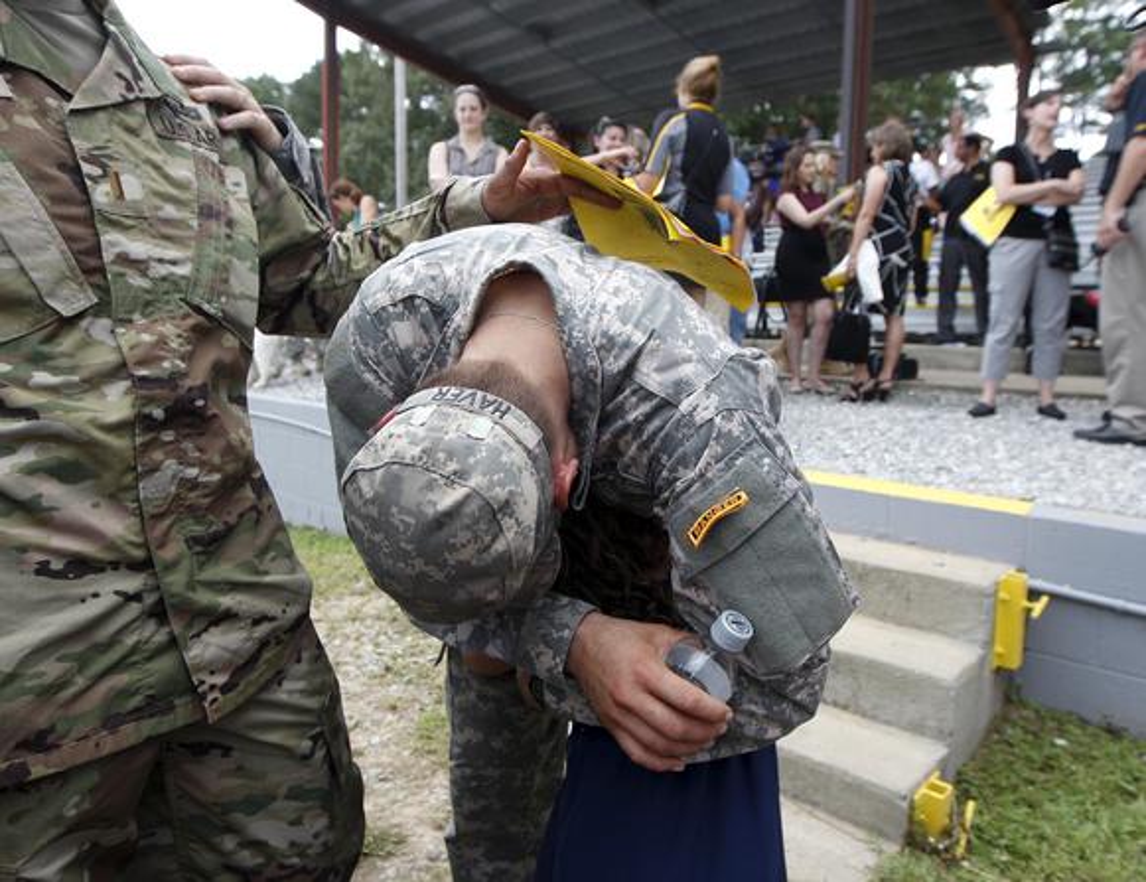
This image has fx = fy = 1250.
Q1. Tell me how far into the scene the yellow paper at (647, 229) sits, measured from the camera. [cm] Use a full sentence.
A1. In this image, the depth of the yellow paper at (647, 229) is roughly 143.9 centimeters.

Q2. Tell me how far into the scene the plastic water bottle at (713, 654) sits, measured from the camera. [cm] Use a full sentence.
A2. In this image, the depth of the plastic water bottle at (713, 654) is roughly 132.0 centimeters.

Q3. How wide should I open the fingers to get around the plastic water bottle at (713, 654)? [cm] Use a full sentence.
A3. Edge to edge, the plastic water bottle at (713, 654) spans 6.3 centimeters.

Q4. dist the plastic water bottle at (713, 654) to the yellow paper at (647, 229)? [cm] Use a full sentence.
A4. The distance of the plastic water bottle at (713, 654) from the yellow paper at (647, 229) is about 48.7 centimeters.

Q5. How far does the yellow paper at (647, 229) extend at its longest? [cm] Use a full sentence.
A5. Tip to tip, the yellow paper at (647, 229) measures about 33.2 centimeters.

